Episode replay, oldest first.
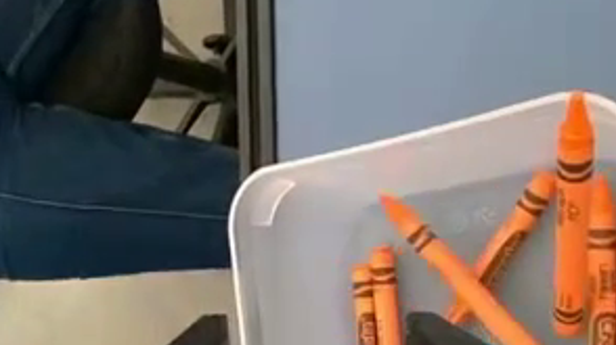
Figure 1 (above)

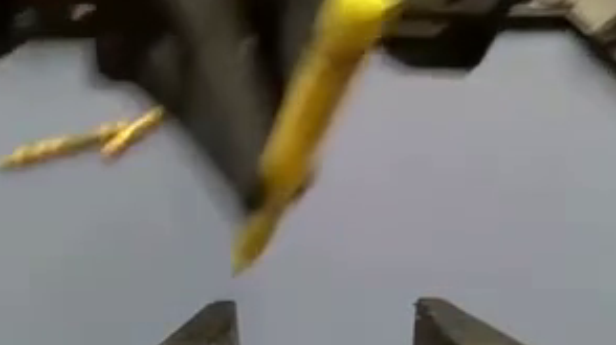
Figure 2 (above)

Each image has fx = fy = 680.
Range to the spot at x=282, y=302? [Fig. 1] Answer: Close to 23.8 centimeters.
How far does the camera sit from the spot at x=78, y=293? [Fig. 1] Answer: Its depth is about 155.7 centimeters.
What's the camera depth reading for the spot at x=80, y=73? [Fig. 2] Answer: Its depth is about 55.4 centimeters.
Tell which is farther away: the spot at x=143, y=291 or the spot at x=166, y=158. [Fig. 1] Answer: The spot at x=143, y=291 is farther.
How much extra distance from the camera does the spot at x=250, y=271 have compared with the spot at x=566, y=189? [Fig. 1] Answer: About 4.2 centimeters further away.
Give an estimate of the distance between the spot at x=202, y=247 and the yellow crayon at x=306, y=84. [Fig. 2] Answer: Approximately 31.0 centimeters.
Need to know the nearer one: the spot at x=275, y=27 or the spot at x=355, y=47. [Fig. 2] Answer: Closer: the spot at x=355, y=47
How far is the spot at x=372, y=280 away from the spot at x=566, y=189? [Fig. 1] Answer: Approximately 9.5 centimeters.
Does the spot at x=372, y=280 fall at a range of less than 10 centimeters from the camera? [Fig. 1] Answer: Nope.
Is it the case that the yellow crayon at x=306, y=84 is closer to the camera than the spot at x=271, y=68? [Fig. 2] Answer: Yep.
